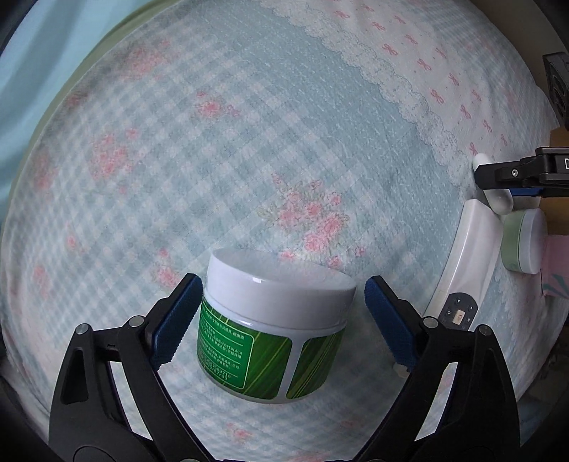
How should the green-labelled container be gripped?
Upright, gently by its sides.
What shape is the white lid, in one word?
Round
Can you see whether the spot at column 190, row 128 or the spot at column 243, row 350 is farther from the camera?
the spot at column 190, row 128
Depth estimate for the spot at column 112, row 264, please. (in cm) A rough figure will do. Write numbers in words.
twelve centimetres
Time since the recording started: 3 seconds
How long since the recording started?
The recording started 3 seconds ago.
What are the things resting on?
They are on a pale blue checked cloth with pink flowers.
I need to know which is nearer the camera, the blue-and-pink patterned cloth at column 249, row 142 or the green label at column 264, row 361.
the green label
